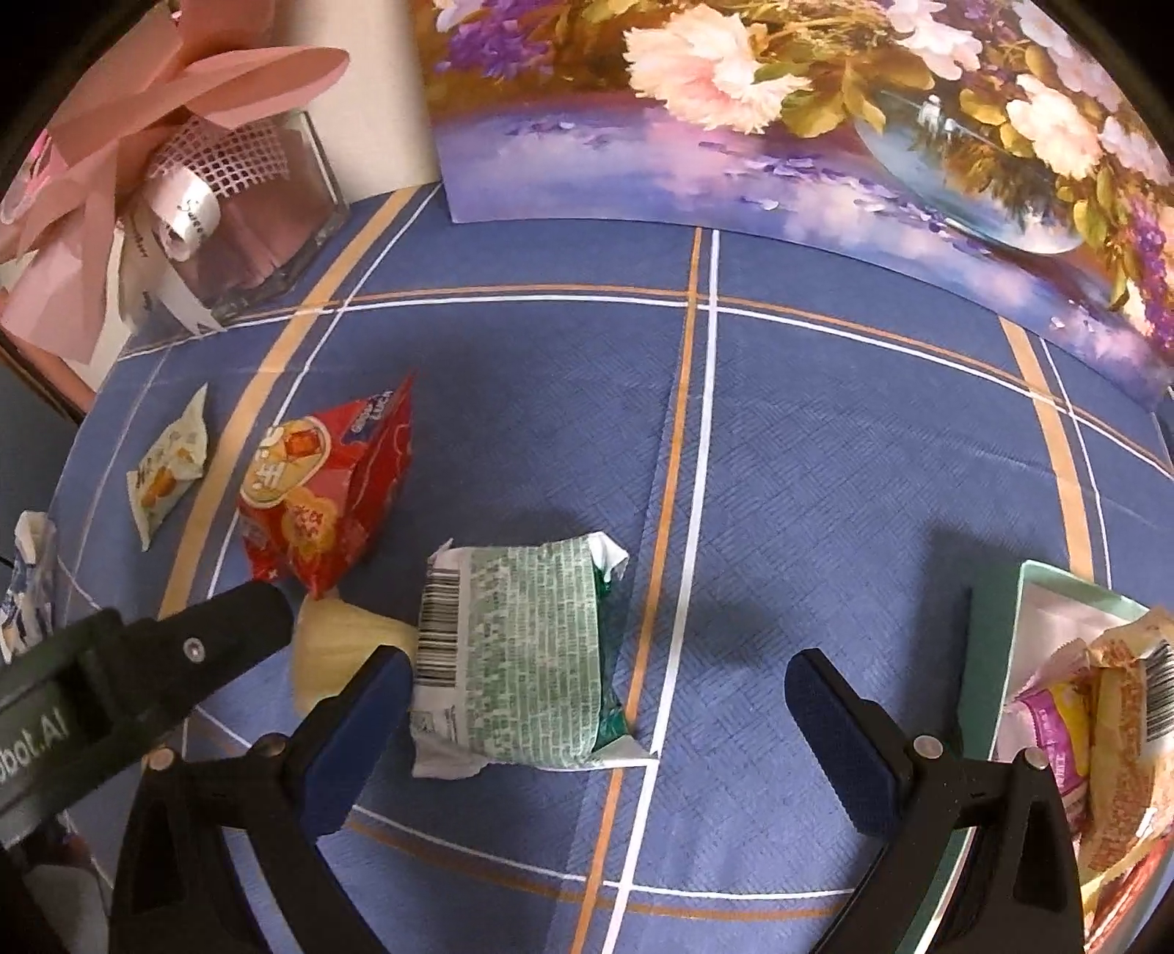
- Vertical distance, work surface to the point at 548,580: 2.5 centimetres.
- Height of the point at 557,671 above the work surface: 2.6 centimetres.
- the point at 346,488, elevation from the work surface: 4.5 centimetres.
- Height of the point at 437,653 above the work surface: 2.6 centimetres.
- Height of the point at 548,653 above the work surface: 2.6 centimetres.
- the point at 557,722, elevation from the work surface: 2.6 centimetres.
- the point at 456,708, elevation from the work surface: 2.6 centimetres.
